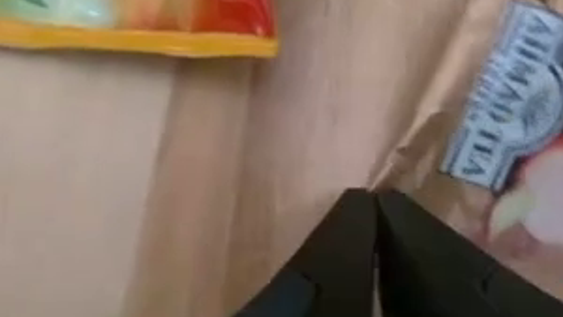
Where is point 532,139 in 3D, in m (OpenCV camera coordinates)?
(0.044, -0.003, 0.104)

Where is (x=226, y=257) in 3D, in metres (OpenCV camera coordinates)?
(-0.009, 0.016, 0.103)

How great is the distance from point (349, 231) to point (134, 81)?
0.149ft

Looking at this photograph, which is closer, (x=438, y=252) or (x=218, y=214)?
(x=438, y=252)

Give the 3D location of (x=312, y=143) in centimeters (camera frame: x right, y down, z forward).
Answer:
(0.6, -0.3, 10.6)

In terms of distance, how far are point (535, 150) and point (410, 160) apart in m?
0.022

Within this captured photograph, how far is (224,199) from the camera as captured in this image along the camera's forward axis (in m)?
0.104

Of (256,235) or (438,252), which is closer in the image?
(438,252)

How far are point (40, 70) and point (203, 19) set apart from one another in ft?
0.095

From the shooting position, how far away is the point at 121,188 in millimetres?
102

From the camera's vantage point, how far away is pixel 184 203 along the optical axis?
0.339ft

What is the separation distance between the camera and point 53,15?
3.93 inches

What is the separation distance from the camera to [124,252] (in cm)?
10.2

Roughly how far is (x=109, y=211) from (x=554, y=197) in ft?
0.249

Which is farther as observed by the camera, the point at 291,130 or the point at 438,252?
the point at 291,130

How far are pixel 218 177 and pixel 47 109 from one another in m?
0.030

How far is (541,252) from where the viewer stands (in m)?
0.104

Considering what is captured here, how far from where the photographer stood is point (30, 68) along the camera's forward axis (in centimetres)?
10.3

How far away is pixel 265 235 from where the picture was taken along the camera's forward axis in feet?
0.341

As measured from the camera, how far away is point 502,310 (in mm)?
64
